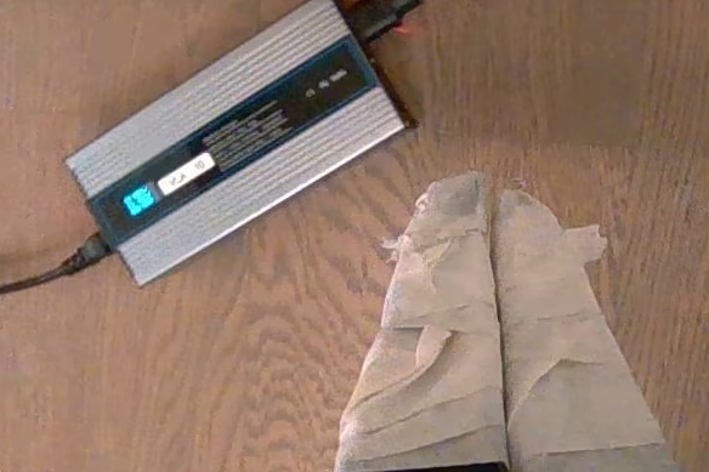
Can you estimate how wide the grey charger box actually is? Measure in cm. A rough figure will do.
10
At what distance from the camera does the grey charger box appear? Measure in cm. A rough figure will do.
52
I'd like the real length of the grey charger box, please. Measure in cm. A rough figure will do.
22
